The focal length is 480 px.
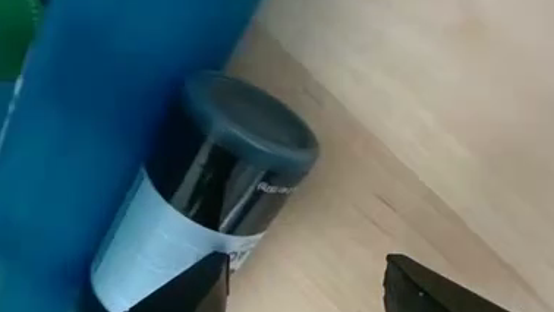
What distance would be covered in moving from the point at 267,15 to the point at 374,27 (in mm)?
28

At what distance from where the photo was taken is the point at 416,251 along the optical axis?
0.119 m

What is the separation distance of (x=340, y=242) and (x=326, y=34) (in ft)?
0.177

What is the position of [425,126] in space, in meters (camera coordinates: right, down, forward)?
(0.035, -0.007, 0.114)

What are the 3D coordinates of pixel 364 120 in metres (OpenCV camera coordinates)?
(0.021, -0.009, 0.120)

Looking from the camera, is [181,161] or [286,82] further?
[286,82]

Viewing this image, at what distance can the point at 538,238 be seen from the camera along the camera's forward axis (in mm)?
108

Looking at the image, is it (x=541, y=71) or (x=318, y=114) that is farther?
(x=318, y=114)

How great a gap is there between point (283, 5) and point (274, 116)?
0.099 ft

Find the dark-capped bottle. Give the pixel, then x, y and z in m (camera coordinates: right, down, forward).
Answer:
[204, 194], at (-0.016, 0.009, 0.104)

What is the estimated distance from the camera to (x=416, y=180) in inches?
4.58

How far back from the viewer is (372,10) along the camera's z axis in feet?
0.377

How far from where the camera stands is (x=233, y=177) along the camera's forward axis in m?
0.103

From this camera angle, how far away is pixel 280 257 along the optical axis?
0.444ft

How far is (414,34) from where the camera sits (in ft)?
0.367

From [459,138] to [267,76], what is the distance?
0.051m

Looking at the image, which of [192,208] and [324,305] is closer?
[192,208]

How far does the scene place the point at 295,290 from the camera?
13.5 centimetres
